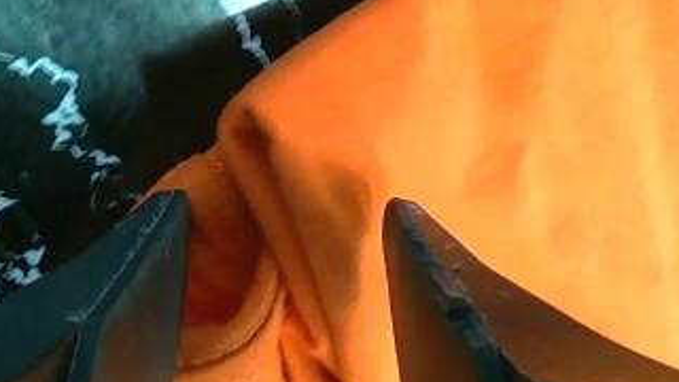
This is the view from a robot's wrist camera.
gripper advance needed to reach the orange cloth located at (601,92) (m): 0.047
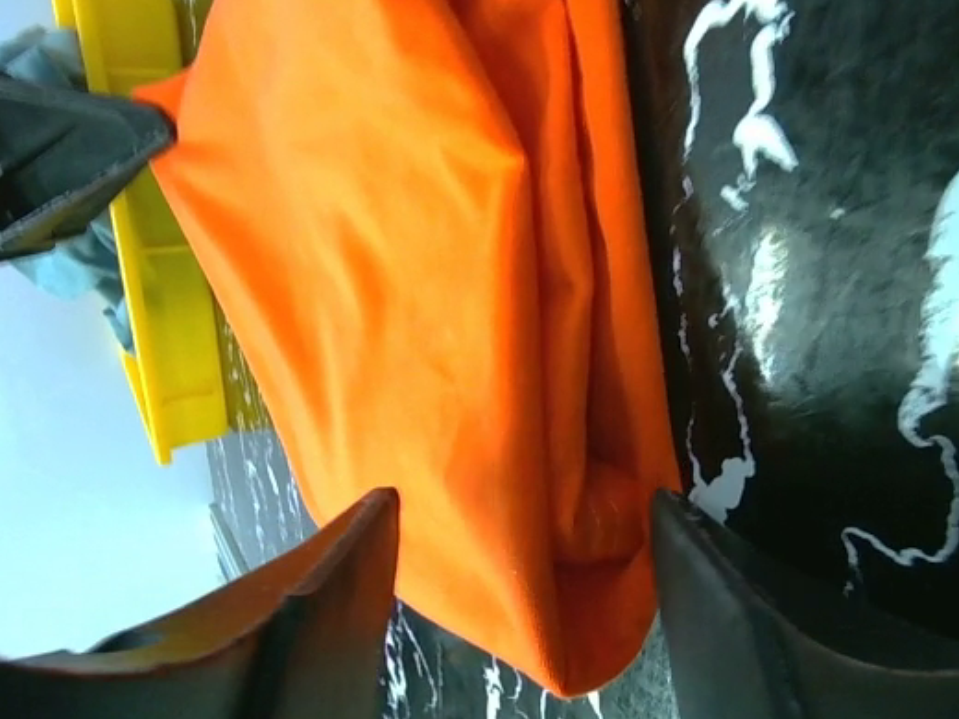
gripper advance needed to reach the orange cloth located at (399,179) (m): 0.068
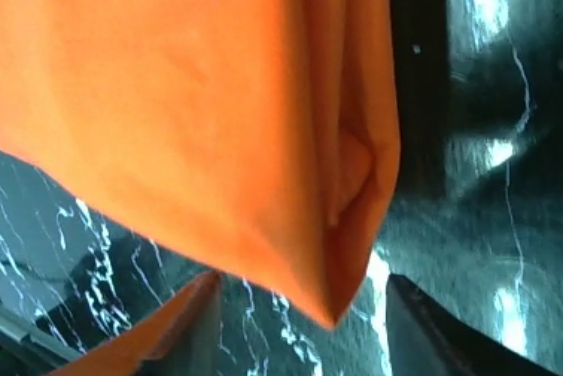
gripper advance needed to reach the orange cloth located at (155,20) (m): 0.036
